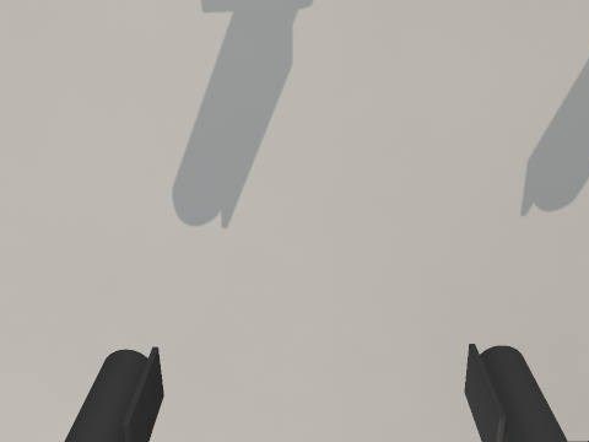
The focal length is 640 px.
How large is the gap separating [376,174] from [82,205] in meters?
0.067

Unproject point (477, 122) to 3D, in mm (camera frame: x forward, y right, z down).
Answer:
(140, 40, -22)

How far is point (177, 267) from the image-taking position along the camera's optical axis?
0.153m

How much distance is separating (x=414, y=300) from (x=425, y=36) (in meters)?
0.062

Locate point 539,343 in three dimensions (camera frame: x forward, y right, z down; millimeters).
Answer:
(161, 62, 31)

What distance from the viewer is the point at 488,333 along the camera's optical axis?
0.524 ft

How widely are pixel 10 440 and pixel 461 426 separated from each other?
0.119 meters

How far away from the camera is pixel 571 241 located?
0.494ft

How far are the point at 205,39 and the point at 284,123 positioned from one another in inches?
0.94

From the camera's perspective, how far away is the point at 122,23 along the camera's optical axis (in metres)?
0.133

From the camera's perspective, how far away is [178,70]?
0.137 meters

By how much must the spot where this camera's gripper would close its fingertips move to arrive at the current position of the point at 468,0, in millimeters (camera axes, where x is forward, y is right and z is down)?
(-8, 31, -77)

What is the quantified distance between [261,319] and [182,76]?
6.1 cm

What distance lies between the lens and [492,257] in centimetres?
15.2

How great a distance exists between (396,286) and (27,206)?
0.088m

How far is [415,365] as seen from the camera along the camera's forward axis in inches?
6.43

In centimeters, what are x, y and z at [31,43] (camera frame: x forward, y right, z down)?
(13.5, -5.4, -3.7)

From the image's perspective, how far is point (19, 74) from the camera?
0.137m

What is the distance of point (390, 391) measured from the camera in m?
0.166
